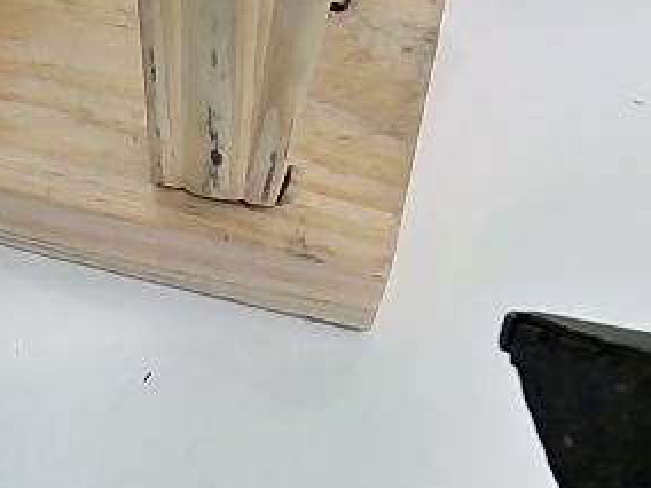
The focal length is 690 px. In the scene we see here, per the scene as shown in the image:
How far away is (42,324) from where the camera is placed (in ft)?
0.617

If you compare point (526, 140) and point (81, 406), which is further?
point (526, 140)

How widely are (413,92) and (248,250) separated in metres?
0.075

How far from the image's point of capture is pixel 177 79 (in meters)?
0.160

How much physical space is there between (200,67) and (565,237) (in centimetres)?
12.8

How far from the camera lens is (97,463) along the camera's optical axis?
16.7 cm

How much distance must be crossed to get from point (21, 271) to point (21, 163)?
0.033m

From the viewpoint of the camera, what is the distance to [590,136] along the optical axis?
25.7cm

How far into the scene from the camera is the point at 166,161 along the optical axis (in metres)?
0.183

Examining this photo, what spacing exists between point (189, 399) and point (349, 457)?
0.044 metres

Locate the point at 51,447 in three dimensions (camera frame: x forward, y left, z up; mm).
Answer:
(167, 70, -53)

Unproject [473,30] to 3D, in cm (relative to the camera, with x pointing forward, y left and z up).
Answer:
(28.5, -5.2, 7.9)

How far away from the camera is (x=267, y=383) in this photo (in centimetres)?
18.7

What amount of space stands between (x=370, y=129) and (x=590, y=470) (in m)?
0.141

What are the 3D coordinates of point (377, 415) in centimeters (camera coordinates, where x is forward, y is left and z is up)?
(18.5, -1.3, -4.5)

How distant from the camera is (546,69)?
0.275 meters

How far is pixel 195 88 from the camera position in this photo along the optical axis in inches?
6.31

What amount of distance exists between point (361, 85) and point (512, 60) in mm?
79

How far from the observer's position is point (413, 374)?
194 millimetres
